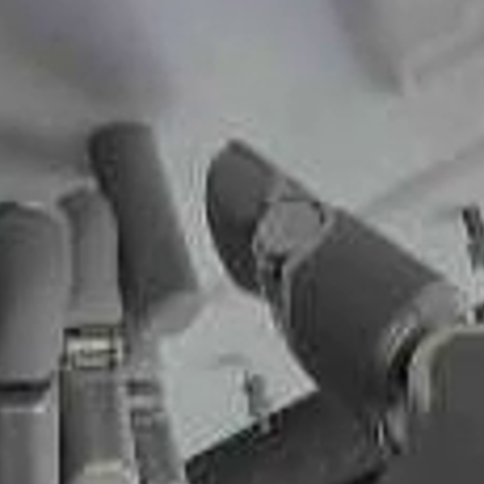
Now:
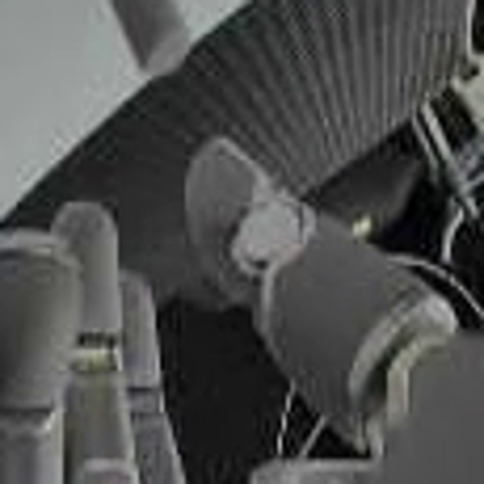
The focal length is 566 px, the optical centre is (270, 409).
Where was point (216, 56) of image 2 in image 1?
out of view
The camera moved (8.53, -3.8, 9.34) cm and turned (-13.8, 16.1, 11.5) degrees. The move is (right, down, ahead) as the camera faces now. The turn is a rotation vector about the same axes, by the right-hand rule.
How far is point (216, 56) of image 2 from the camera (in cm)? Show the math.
Match in image 1: out of view, so can't triangulate
Depth by eye ≈ 26.7 cm
